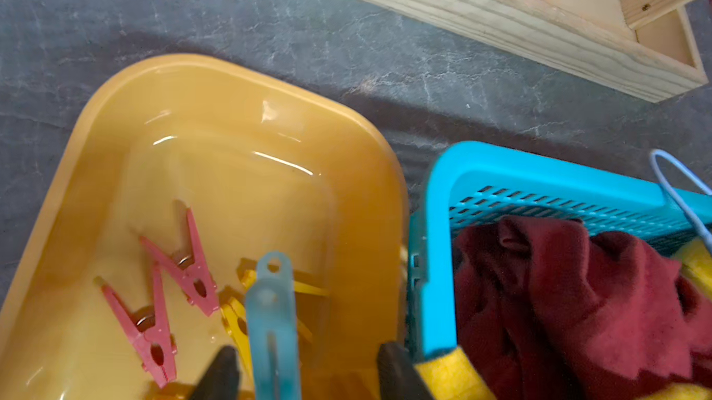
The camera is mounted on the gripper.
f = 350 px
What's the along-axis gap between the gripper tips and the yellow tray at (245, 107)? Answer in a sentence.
The forward distance from the fingertips along the gripper's pointing direction to the yellow tray at (245, 107) is 0.124 m.

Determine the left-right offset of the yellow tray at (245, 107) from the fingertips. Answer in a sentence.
In the left-right direction, the yellow tray at (245, 107) is displaced from the claw by 0.035 m to the left.

